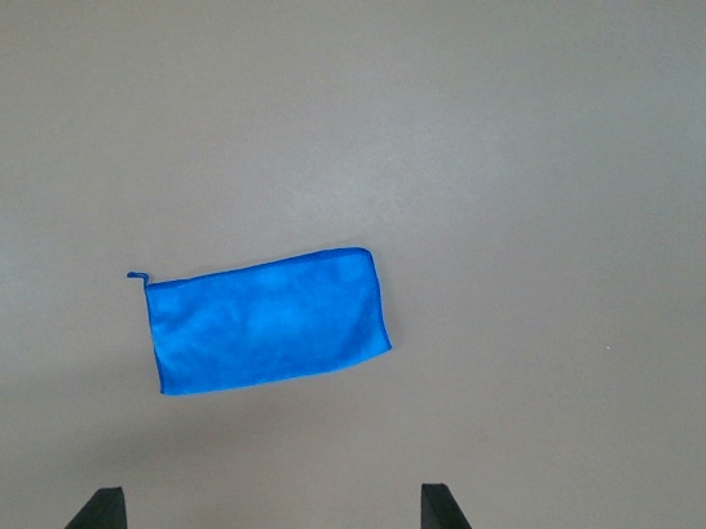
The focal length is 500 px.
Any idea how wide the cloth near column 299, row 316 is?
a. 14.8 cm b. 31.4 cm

a

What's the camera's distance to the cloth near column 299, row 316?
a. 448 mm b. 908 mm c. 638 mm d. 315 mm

c

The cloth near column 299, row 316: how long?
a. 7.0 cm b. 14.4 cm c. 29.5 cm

c

